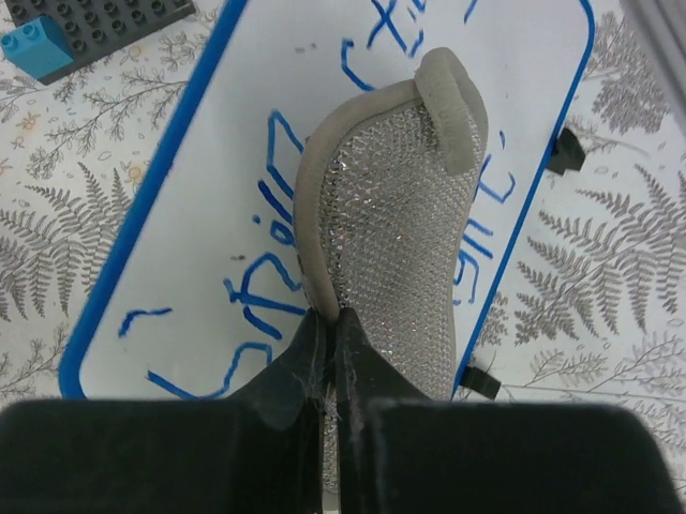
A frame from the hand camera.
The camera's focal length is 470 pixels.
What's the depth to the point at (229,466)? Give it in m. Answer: 0.03
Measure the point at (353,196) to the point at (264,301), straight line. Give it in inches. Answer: 3
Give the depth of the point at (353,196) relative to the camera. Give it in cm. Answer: 12
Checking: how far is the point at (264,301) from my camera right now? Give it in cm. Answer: 19
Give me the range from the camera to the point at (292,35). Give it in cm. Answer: 18
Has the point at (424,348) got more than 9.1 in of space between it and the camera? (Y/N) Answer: N.
